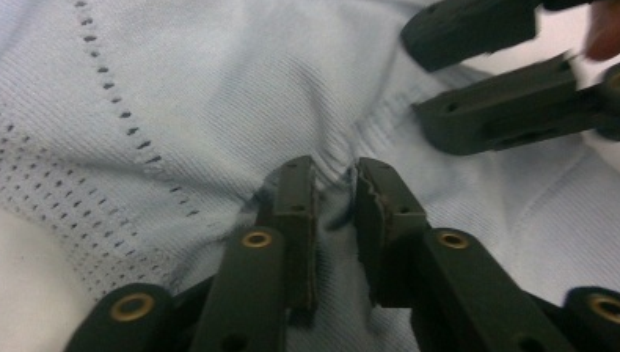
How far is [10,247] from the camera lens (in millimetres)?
78

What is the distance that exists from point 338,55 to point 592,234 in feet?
0.35

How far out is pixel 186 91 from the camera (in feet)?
0.30

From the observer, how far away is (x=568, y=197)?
0.13 m

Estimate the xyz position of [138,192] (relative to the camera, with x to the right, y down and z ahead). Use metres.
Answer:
(-0.042, 0.004, 0.082)

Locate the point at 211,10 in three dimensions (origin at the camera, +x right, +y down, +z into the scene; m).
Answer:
(-0.030, -0.050, 0.102)

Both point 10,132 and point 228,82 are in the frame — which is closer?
point 10,132

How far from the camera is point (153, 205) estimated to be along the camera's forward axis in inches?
3.27

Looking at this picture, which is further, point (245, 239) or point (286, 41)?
point (286, 41)

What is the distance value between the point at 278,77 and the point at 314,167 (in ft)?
0.10

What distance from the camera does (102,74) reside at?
3.33 inches

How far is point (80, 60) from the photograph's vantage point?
8.4 centimetres

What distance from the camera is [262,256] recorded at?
0.06 meters

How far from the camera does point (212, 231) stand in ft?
0.28

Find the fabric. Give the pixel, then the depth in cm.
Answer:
(207, 106), 9.3 cm

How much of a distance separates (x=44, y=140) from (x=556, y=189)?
6.32 inches

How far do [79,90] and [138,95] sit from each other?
0.01 meters
